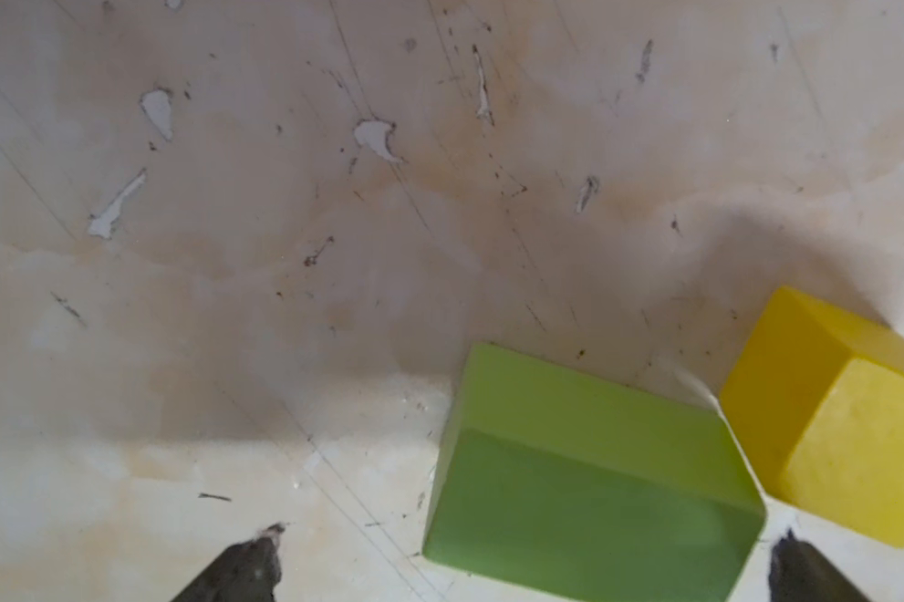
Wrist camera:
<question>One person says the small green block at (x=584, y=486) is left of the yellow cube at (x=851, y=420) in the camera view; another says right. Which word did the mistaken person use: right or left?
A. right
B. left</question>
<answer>A</answer>
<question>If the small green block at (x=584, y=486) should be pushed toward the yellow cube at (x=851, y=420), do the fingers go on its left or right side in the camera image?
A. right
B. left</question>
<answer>B</answer>
